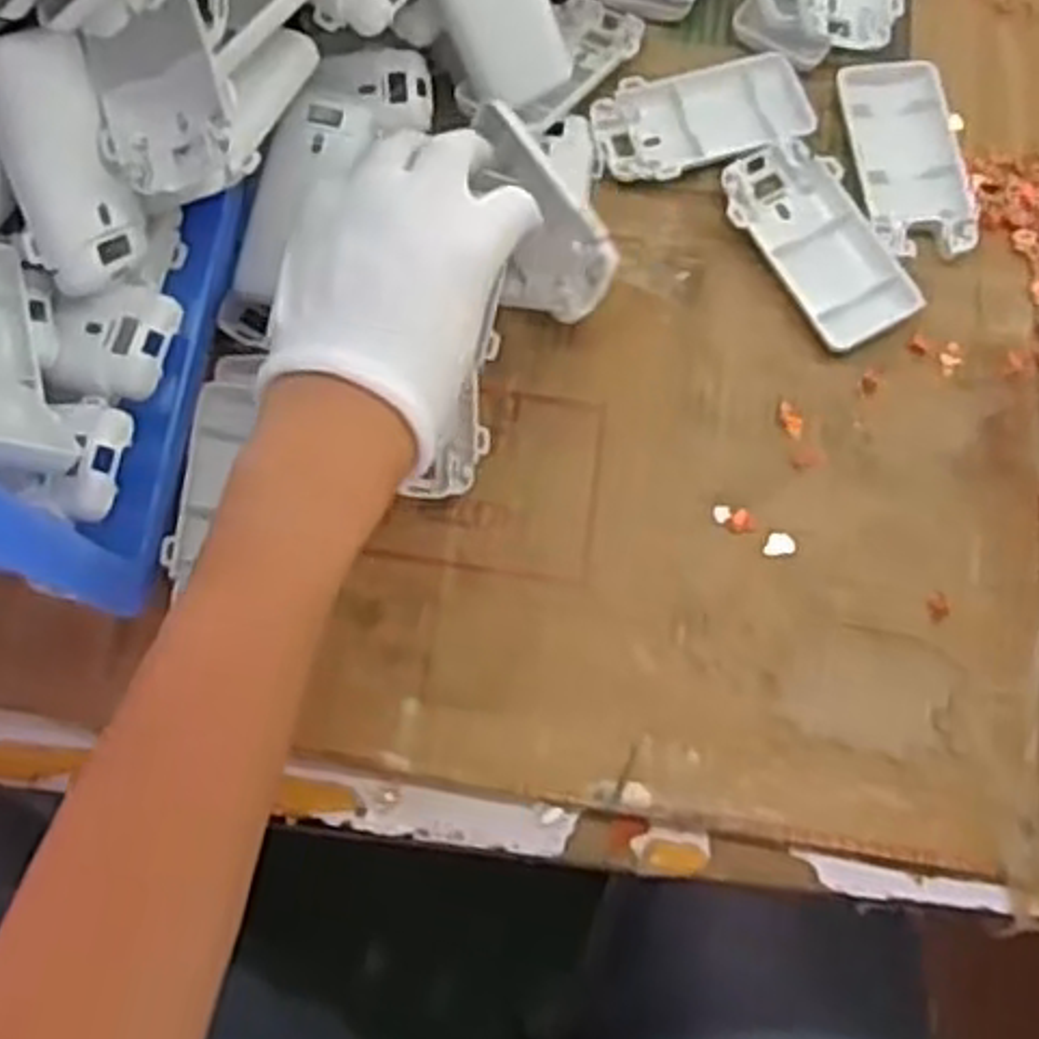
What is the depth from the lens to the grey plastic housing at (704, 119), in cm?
57.6
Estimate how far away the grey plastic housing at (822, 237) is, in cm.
55.0
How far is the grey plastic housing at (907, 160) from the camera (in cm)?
56.0
